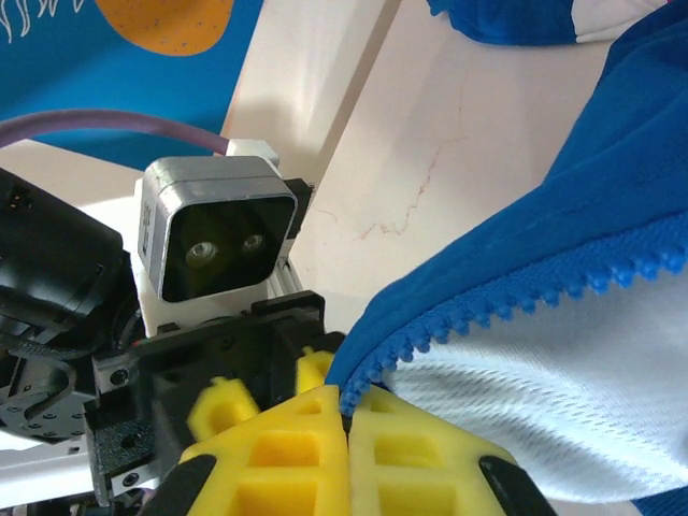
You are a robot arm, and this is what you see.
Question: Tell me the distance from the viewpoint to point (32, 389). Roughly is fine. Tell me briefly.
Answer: Its depth is about 20 cm.

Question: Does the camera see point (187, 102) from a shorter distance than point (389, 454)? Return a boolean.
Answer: false

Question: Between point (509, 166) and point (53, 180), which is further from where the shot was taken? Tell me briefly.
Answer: Point (53, 180) is the more distant one.

